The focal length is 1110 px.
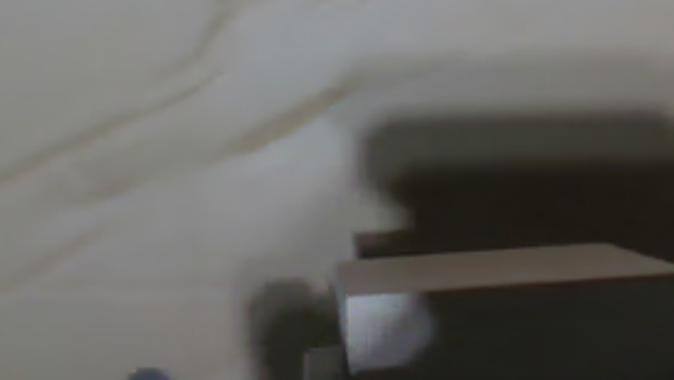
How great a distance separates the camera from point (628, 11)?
1.149 ft

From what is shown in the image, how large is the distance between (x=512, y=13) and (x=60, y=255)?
164 mm

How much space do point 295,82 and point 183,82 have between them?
1.39 inches

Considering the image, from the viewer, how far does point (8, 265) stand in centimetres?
36.1

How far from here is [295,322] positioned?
1.202 feet

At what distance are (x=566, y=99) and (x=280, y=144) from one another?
9.3 cm

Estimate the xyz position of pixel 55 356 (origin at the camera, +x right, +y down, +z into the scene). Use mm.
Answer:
(-91, 54, 366)

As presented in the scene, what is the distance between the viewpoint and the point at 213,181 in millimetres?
358

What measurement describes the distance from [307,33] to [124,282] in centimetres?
10.0

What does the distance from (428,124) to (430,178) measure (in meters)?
0.018

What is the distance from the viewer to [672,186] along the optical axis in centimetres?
36.0

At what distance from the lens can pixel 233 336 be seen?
0.367 metres

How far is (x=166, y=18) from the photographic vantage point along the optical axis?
0.348m

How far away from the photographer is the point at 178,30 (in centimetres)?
34.9

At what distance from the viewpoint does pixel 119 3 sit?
34.7cm

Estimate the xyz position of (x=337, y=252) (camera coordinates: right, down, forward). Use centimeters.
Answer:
(0.0, 2.0, 36.3)

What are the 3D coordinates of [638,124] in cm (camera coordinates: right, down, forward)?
(9.6, -2.1, 35.7)
